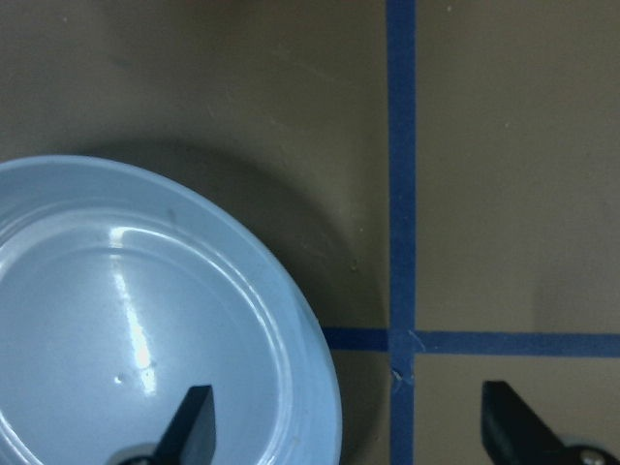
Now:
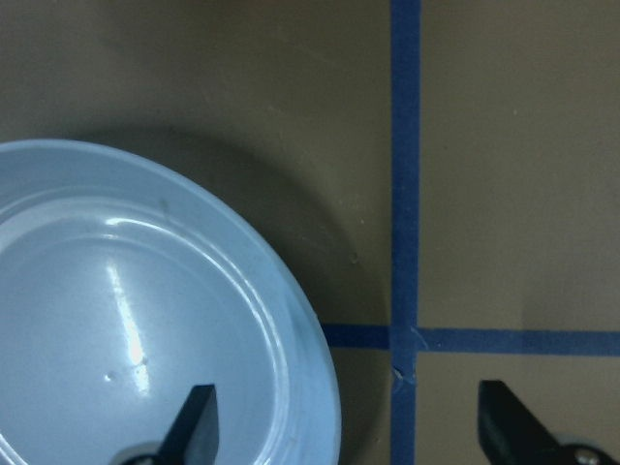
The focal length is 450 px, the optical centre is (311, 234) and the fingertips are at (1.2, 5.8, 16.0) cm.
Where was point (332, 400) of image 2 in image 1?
[333, 400]
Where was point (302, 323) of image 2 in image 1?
[304, 326]
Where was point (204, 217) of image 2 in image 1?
[210, 226]
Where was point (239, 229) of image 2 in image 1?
[243, 238]
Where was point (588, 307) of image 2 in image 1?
[579, 310]
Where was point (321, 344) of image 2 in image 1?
[322, 347]
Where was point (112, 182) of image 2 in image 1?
[122, 195]
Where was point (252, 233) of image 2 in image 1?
[255, 242]
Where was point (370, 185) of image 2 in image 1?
[369, 195]
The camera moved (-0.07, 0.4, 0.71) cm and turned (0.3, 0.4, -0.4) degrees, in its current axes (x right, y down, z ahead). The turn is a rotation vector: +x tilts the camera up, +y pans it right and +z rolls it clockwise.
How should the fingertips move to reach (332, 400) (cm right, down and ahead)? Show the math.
Match in image 1: (333, 400)
Lens distortion: small
Without the rotation = (333, 400) rotated by (-0.3, -0.4, 0.4) degrees = (329, 403)
Shift in x = 329 - 332 = -3 px, too small to triangulate
Depth by eye ≈ 16.3 cm
Right of the camera = (x - centre x) * depth / focal length = (332 - 311) * 16.3 / 450 = 0.8 cm
Down from the camera = (y - centre y) * depth / focal length = (400 - 234) * 16.3 / 450 = 6.0 cm
From the fingertips = (right, down, depth) - fingertips = (0.8, 6.0, 16.3) - (1.2, 5.8, 16.0) = (-0.4, 0.2, 0.3) cm
Would closing now pinch that exact spot? yes
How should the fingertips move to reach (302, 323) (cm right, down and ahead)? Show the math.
Match in image 1: (304, 326)
Lens distortion: small
Without the rotation = (304, 326) rotated by (-0.3, -0.4, 0.4) degrees = (300, 328)
Shift in y = 328 - 323 = 5 px, too small to triangulate
Depth by eye ≈ 16.2 cm
Right of the camera = (x - centre x) * depth / focal length = (302 - 311) * 16.2 / 450 = -0.3 cm
Down from the camera = (y - centre y) * depth / focal length = (323 - 234) * 16.2 / 450 = 3.2 cm
From the fingertips = (right, down, depth) - fingertips = (-0.3, 3.2, 16.2) - (1.2, 5.8, 16.0) = (-1.5, -2.6, 0.2) cm
Would closing now pinch that exact spot? no
